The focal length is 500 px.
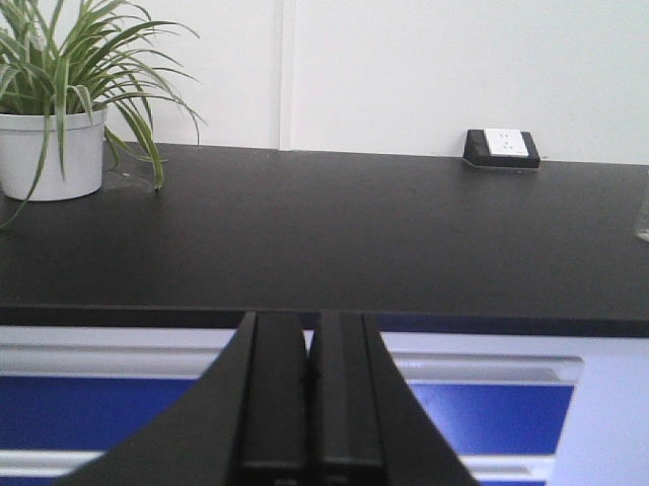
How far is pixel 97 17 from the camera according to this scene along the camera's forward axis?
76.3 cm

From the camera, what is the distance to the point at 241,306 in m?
0.482

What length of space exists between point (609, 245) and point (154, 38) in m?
0.914

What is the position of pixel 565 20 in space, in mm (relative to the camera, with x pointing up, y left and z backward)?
(438, -546, -1101)

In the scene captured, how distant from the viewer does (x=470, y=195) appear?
88.6 cm

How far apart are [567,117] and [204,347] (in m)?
1.032

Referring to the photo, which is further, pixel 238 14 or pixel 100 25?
pixel 238 14

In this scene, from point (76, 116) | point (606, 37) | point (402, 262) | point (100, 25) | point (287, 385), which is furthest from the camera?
point (606, 37)

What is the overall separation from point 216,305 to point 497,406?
1.098 ft

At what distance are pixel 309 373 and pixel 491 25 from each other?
1.161m

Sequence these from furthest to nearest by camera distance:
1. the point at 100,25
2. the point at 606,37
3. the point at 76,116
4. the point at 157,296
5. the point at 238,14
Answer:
1. the point at 606,37
2. the point at 238,14
3. the point at 100,25
4. the point at 76,116
5. the point at 157,296

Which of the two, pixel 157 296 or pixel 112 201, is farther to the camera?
pixel 112 201

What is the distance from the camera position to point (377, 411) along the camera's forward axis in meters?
0.083

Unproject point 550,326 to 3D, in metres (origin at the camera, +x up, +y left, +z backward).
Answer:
(-0.105, -0.239, -0.513)

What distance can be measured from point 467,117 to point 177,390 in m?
0.905

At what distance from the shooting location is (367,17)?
107.3cm

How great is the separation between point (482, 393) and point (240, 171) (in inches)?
22.69

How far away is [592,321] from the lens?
0.510 metres

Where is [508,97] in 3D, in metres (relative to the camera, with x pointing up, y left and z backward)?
(0.284, -0.444, -1.154)

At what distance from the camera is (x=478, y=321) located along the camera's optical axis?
0.507 meters

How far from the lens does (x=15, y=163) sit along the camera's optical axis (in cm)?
69.8

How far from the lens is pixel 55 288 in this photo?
49.6 cm
